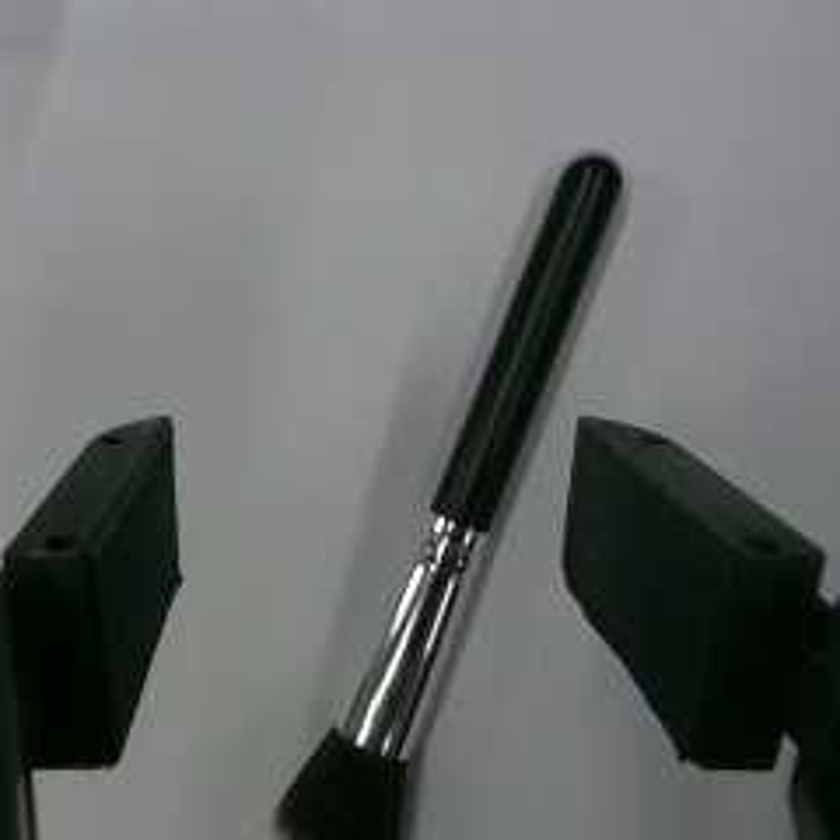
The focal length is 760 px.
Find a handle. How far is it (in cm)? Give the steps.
Location: (530, 341)
Endpoints: (459, 520), (601, 158)
Span in pixels = sqrt((601 - 459)^2 + (520 - 158)^2) = 389 px
Physical span ≈ 7.4 cm
Depth = focal length * physical span / span in pixels = 760 * 7.4 / 389 = 14.5 cm
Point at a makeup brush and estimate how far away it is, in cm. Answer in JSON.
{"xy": [344, 796], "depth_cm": 14.9}
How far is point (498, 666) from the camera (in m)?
0.15
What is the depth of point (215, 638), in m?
0.17
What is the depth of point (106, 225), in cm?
18.0
